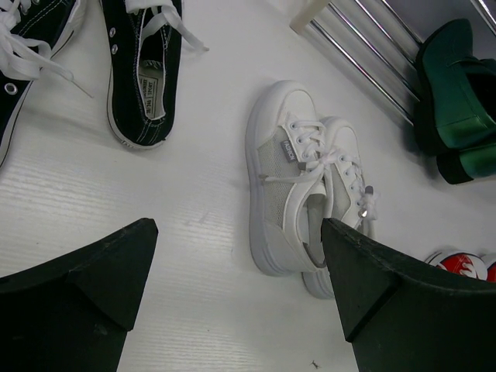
Hauling the black sneaker at column 145, row 35 over to the white sneaker at column 350, row 201, which side of the black sneaker at column 145, row 35 is the trailing side, left or right?
Answer: Left
If the robot collected items in top-down order as shown in the photo, which of the black sneaker at column 145, row 35 or the white sneaker at column 350, row 201 would be collected later?
Answer: The white sneaker
Turning the photo 90 degrees so its left edge becomes the bottom, would the white sneaker at column 350, row 201 be below or above the gripper?
Answer: Above
For a person standing where the camera is and facing the same way, which hand, left or right, is nearer to the black sneaker at column 145, row 35?
Answer: Left
